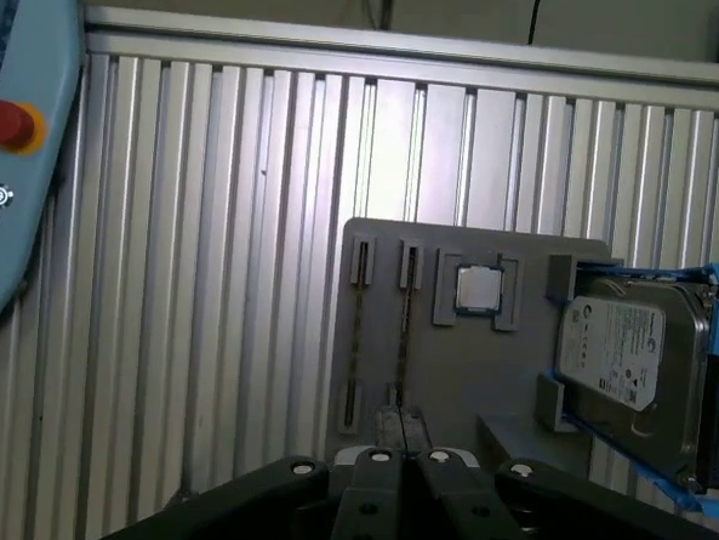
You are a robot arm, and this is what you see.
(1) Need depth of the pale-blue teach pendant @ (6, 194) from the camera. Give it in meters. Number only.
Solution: 0.336
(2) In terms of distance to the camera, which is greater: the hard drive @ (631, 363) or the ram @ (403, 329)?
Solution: ram
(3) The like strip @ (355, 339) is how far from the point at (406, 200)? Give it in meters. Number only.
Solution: 0.113
